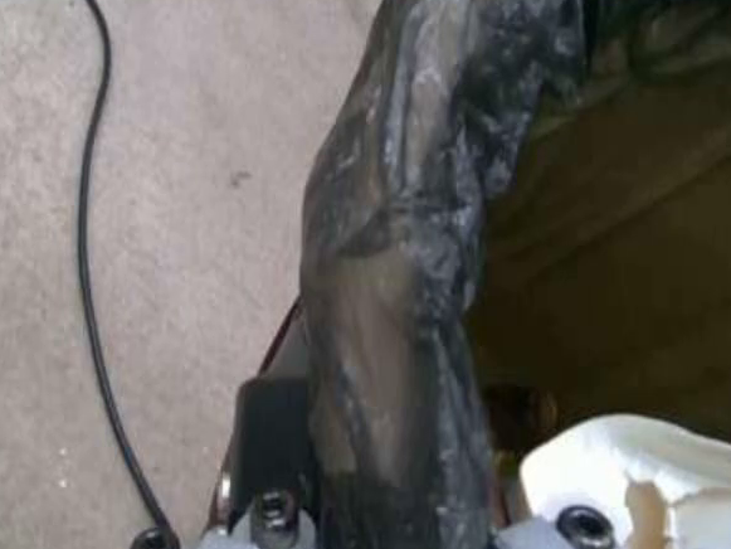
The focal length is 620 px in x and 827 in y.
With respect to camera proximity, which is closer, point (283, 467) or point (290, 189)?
point (283, 467)

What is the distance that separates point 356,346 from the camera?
97 millimetres

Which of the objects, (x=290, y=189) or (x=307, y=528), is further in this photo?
(x=290, y=189)

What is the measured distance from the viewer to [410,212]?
0.10 m

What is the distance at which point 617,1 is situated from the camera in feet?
0.47

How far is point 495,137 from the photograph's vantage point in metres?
0.12

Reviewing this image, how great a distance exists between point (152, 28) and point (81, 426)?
27.7 cm

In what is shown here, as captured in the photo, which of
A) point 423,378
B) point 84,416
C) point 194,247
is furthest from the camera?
point 194,247

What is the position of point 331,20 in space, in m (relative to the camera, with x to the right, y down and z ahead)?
(-0.035, -0.178, 0.594)

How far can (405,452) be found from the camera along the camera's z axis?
9.2 cm

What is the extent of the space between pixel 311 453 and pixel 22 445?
1.024 feet

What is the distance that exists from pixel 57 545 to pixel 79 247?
0.16 metres

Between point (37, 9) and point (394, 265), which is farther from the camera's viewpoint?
point (37, 9)

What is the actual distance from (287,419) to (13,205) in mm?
374

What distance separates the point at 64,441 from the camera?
35.4 cm

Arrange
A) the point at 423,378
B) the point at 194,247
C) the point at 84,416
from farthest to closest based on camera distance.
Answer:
the point at 194,247 > the point at 84,416 > the point at 423,378

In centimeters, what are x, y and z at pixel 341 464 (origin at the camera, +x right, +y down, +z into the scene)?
(-0.4, 2.3, 9.8)

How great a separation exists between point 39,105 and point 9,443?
0.21 metres

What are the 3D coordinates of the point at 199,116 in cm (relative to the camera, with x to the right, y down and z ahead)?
(-13.7, -9.7, 49.5)

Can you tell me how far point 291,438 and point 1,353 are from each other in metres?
0.33

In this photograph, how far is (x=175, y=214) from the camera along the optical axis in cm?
45.0

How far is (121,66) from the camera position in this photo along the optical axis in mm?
486

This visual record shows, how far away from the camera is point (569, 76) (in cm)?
13.6
